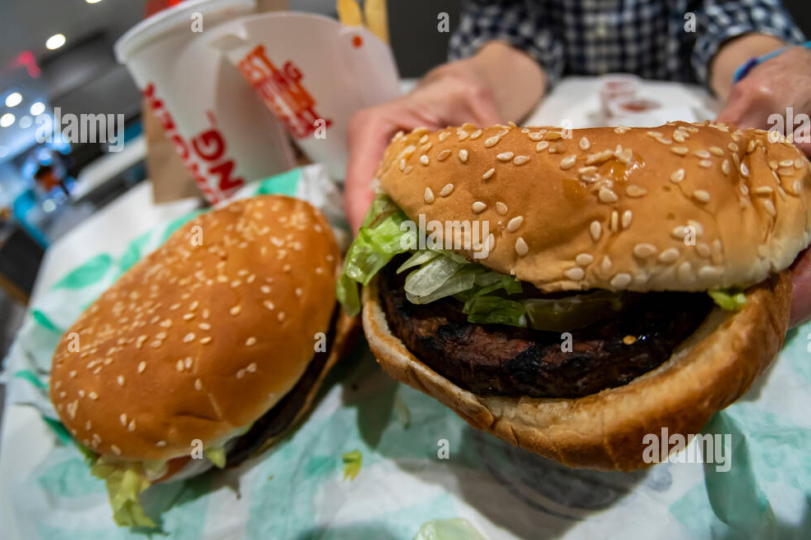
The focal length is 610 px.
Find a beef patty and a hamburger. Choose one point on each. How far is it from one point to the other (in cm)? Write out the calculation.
Beef patty: at (536, 347), depth ≈ 19.0 cm
Hamburger: at (582, 276), depth ≈ 17.4 cm
Difference in the image plane ≈ 2.5 cm
Depth difference = 19.0 - 17.4 = 1.6 cm
Distance = √(difference in the image plane² + depth difference²) = √(2.5² + 1.6²) = 3.0 cm
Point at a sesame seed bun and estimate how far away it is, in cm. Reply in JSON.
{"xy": [615, 203], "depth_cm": 17.0}
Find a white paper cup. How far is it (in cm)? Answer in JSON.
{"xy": [205, 95], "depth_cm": 34.4}
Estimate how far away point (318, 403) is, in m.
0.301
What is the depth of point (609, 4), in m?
0.445
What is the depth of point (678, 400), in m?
0.171
